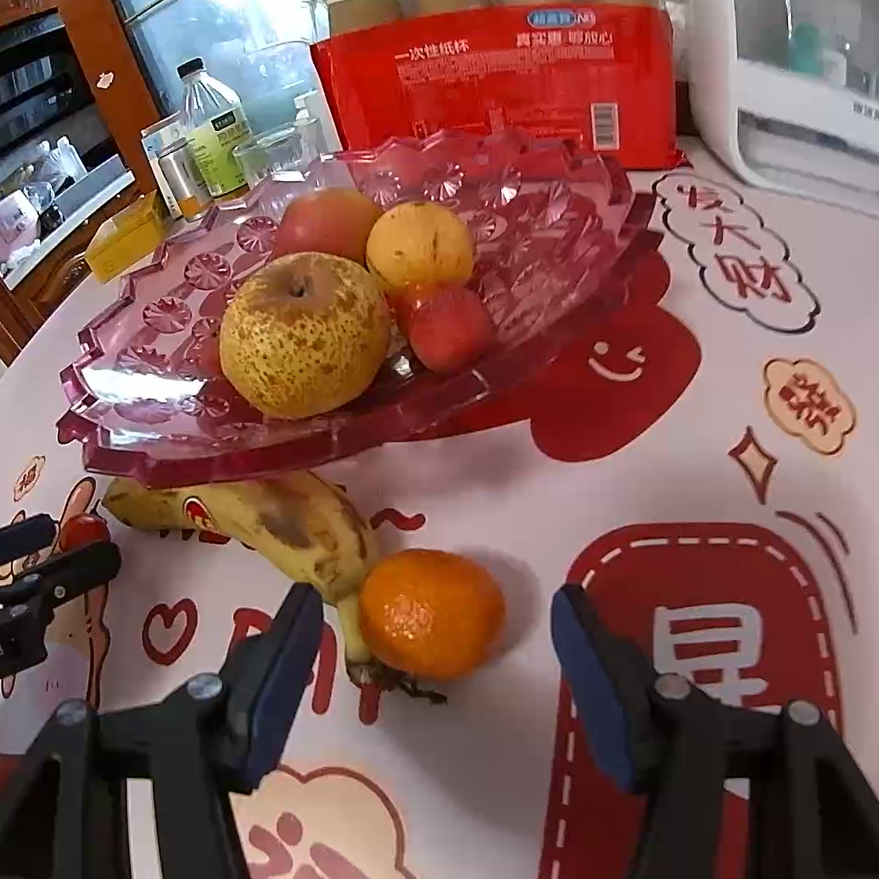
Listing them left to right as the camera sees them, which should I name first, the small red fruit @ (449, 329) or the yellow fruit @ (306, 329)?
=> the yellow fruit
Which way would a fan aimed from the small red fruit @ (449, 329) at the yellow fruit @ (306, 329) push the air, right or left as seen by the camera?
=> left
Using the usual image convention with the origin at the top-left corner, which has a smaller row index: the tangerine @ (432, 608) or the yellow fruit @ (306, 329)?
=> the yellow fruit
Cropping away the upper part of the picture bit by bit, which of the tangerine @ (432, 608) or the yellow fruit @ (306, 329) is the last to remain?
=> the tangerine
